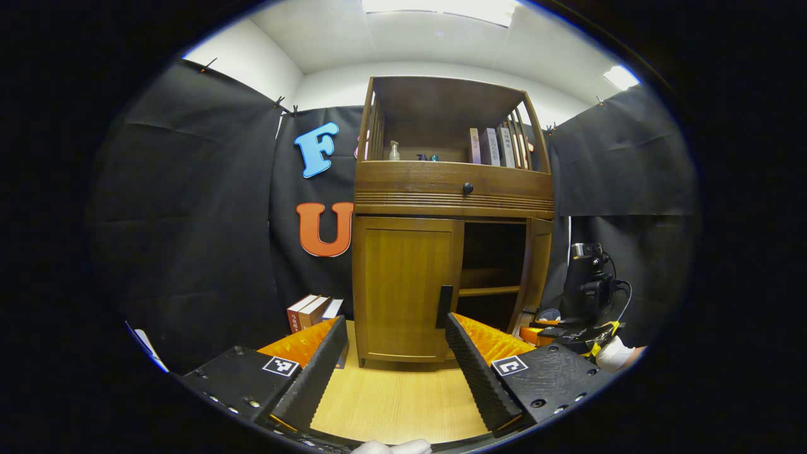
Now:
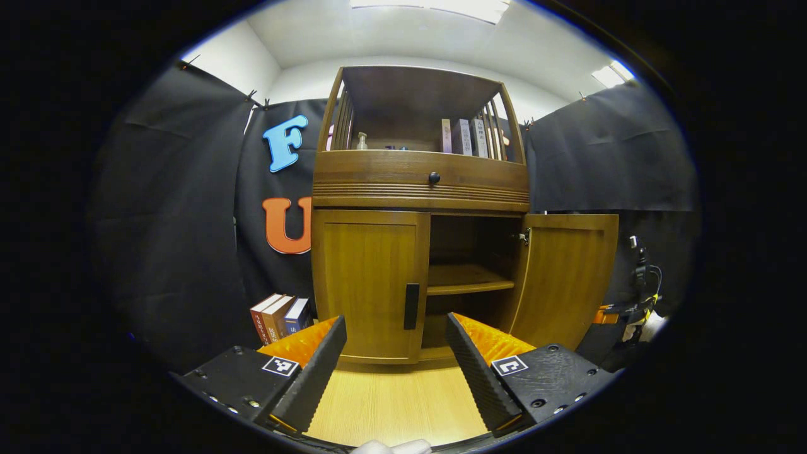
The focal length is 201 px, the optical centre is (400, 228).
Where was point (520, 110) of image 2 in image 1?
[542, 115]
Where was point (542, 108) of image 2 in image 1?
[563, 112]
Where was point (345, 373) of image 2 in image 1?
[372, 371]
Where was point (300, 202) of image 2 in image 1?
[334, 207]
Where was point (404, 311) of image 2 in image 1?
[437, 311]
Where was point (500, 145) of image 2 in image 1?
[526, 152]
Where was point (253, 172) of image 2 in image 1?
[286, 177]
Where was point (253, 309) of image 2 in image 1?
[290, 309]
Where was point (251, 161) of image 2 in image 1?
[283, 167]
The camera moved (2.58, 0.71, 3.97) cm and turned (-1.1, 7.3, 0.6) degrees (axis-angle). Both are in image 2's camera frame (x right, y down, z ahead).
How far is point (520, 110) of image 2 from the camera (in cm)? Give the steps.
Match in image 1: (542, 115)
Lens distortion: too large to triangulate
Estimated depth ≈ 102.7 cm
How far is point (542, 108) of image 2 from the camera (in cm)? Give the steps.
Match in image 1: (563, 112)
Lens distortion: too large to triangulate
Estimated depth ≈ 103.2 cm
